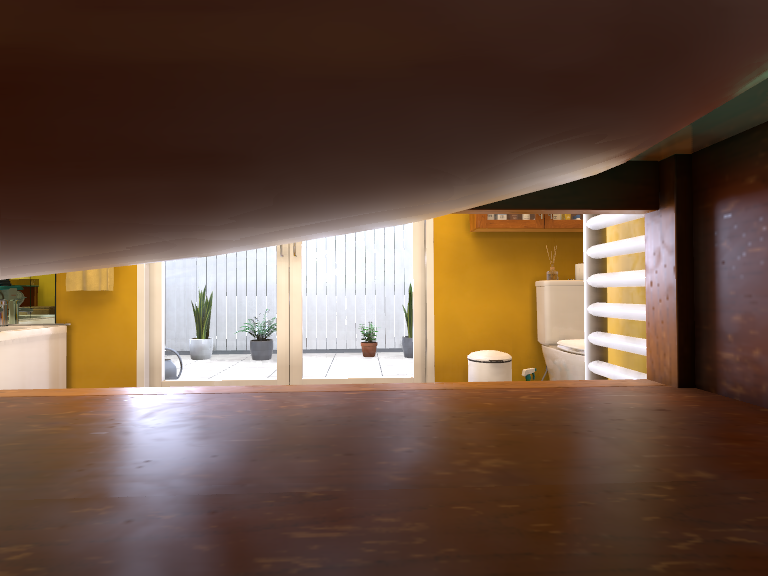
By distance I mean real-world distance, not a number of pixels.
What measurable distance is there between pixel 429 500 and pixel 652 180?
1.108ft

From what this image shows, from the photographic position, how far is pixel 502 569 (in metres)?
0.122

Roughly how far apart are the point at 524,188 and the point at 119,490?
192mm

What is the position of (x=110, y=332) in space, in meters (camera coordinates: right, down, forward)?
(-1.630, 0.265, 2.619)

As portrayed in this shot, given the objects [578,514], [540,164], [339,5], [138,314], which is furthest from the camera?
[138,314]

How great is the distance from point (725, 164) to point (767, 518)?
26.7 centimetres

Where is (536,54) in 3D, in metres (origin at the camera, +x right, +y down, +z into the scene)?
(0.028, -0.043, 0.080)

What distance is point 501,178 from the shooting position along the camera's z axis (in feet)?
0.428

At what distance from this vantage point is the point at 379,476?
18.4 cm

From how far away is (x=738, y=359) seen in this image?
1.014ft

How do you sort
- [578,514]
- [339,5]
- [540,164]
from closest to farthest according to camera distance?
[339,5], [540,164], [578,514]

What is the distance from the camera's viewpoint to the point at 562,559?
0.414 ft

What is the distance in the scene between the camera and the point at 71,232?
11.0 centimetres

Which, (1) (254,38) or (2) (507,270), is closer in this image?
(1) (254,38)

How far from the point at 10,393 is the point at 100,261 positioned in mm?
294

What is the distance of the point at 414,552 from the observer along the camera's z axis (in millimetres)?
130

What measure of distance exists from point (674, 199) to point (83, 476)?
1.390 feet

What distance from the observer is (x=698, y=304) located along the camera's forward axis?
346 millimetres

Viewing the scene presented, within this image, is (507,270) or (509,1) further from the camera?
(507,270)

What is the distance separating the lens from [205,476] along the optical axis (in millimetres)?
186

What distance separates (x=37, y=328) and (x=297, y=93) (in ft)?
9.642

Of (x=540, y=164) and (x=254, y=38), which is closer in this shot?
(x=254, y=38)

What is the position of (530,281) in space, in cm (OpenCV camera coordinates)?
(91.5, -4.1, 274.6)
